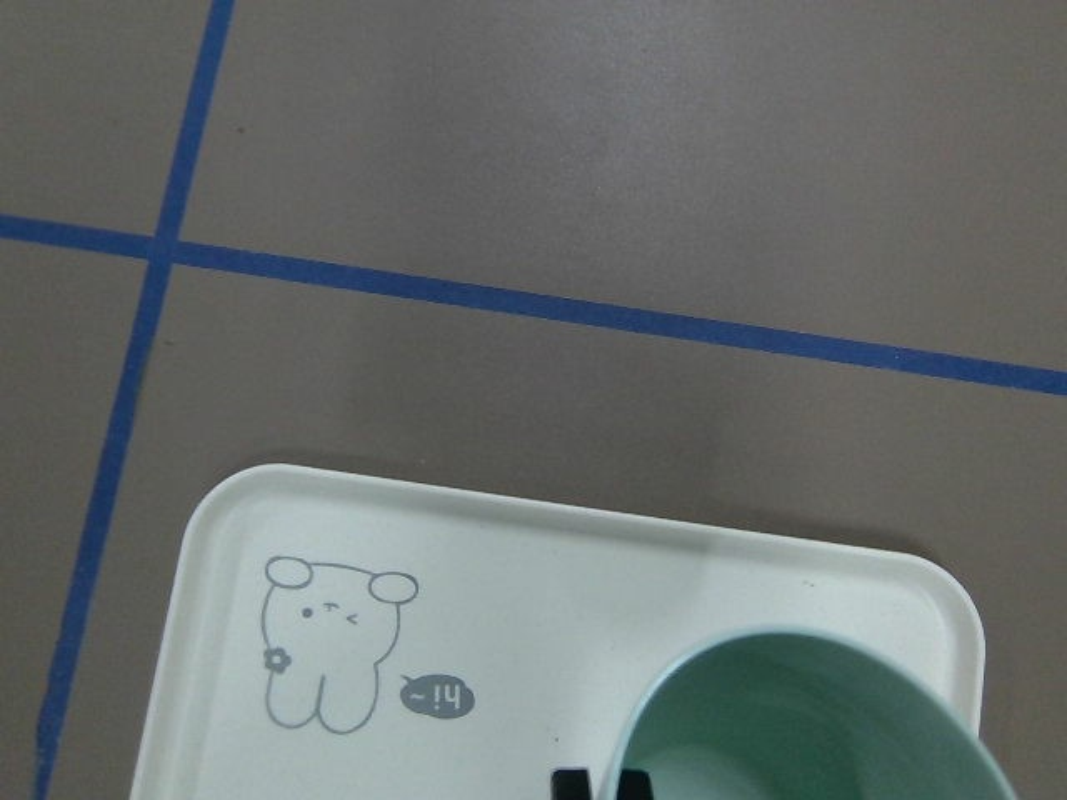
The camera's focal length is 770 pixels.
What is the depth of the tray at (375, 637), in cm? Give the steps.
Actual size ≈ 31.6 cm
Edge pixels: (165, 632), (981, 632)
Size in pixels = 981 − 165 = 816 px
Distance = focal length × actual size / size in pixels = 770 × 31.6 / 816 = 29.8 cm
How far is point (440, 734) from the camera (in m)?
0.296
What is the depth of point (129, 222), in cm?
32.1
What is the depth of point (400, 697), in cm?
29.8
